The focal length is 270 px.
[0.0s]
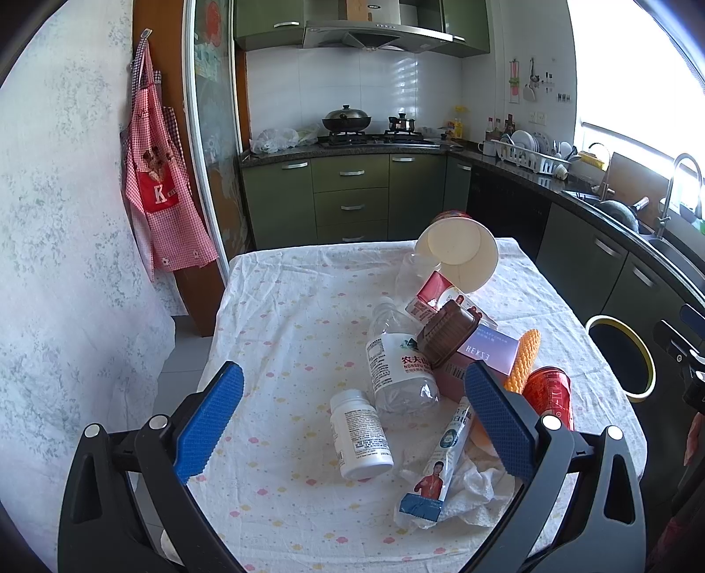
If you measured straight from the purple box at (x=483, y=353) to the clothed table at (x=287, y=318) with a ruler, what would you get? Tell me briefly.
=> Close to 275 mm.
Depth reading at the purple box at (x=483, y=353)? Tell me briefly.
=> I'd estimate 232 mm.
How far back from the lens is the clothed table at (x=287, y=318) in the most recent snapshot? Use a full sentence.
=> The camera is 394 mm from the clothed table at (x=287, y=318) in the most recent snapshot.
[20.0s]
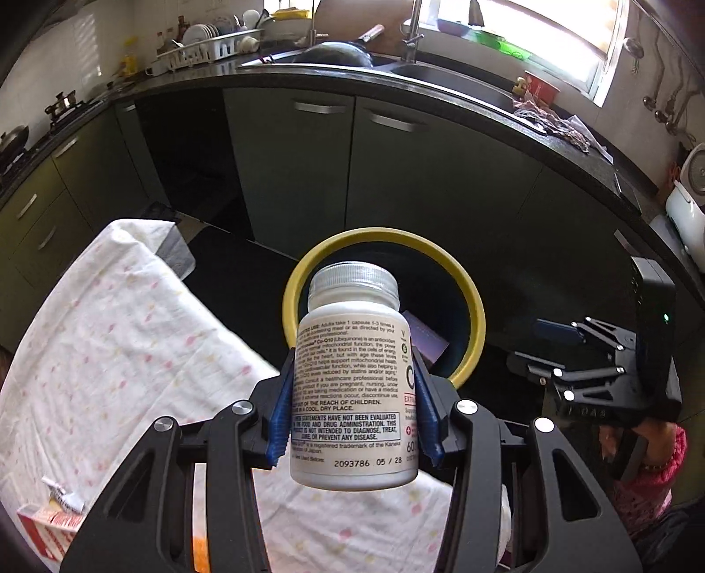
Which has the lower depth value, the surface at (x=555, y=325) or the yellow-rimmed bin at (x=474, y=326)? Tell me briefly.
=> The closer one is the surface at (x=555, y=325).
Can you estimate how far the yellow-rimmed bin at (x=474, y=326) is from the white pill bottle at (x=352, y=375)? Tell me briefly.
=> Roughly 253 mm.
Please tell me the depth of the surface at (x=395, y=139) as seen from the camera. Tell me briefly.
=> 497 mm from the camera.
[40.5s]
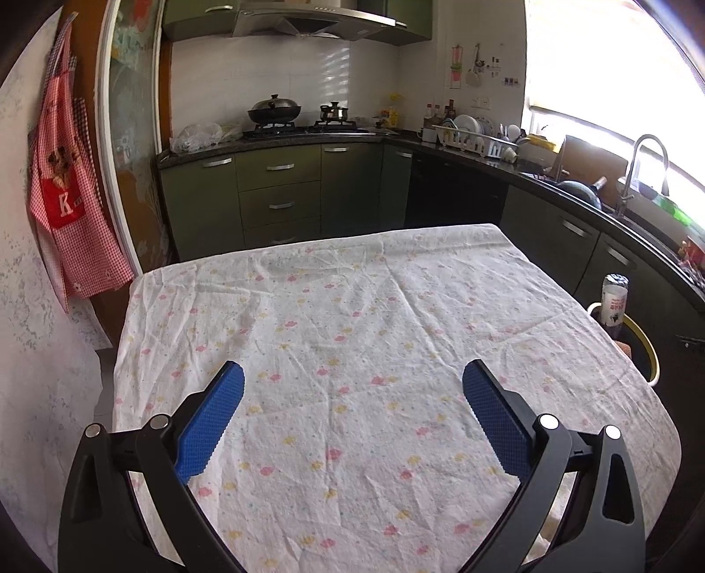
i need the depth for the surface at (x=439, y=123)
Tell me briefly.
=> 1396 mm, roughly.
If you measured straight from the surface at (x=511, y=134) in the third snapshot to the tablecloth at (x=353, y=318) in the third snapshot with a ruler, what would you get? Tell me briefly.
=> I'd say 1481 mm.
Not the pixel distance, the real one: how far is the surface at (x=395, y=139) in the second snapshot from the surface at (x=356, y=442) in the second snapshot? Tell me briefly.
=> Just about 566 mm.
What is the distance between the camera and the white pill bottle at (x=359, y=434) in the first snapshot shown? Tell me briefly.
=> It's roughly 208 mm from the lens.
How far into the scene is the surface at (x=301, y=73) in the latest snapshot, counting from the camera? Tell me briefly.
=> It's roughly 1400 mm from the lens.
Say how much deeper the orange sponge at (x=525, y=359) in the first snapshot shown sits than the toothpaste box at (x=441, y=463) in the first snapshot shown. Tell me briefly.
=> It's 58 mm farther away.
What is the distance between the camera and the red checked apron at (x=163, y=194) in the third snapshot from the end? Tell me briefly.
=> Maybe 769 mm.
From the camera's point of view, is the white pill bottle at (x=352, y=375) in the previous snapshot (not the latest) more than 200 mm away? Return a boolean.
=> False
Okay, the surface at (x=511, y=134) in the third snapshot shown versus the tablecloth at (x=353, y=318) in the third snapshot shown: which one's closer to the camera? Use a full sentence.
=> That would be the tablecloth at (x=353, y=318) in the third snapshot shown.
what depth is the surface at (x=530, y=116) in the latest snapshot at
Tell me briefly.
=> It's 1057 mm away.
